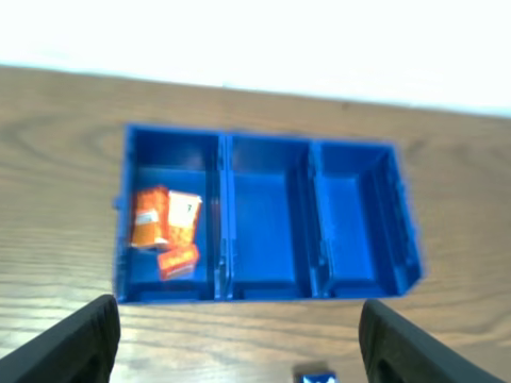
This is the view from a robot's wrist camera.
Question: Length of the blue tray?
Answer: 29.5 cm

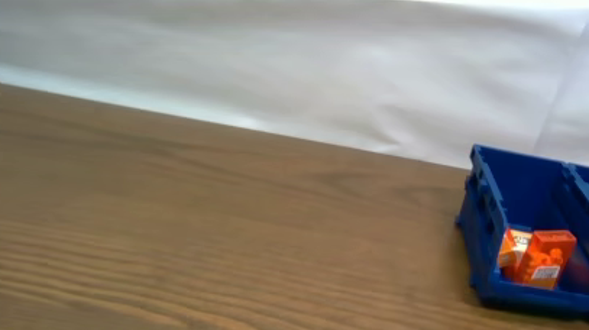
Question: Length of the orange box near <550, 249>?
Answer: 5.0 cm

